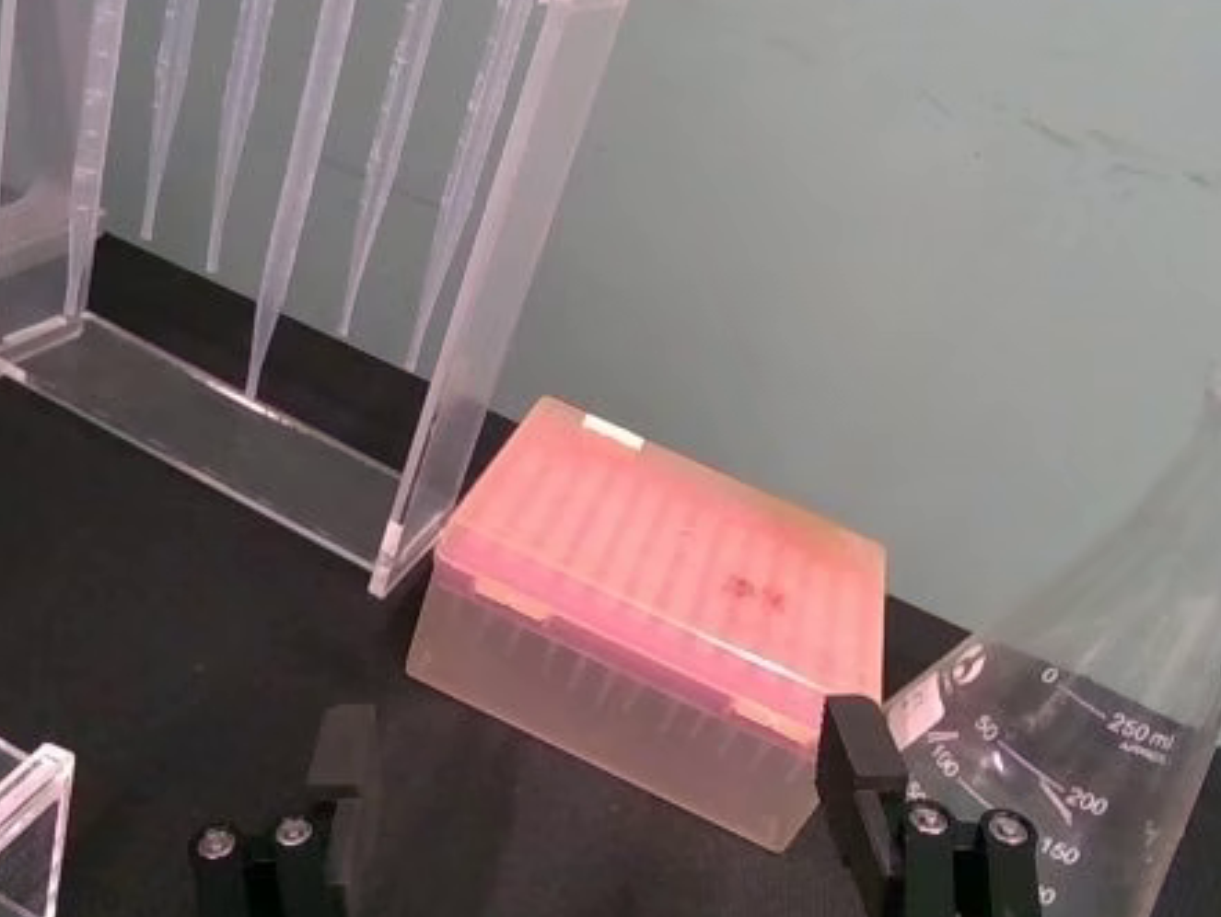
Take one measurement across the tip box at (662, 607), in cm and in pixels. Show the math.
True span ≈ 9.4 cm
Opposite edges: (589, 761), (725, 477)
Apparent span = sqrt((725 - 589)^2 + (761 - 477)^2) = 315 px
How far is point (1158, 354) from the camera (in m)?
0.647
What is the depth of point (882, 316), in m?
0.688
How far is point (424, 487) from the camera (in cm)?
32.1
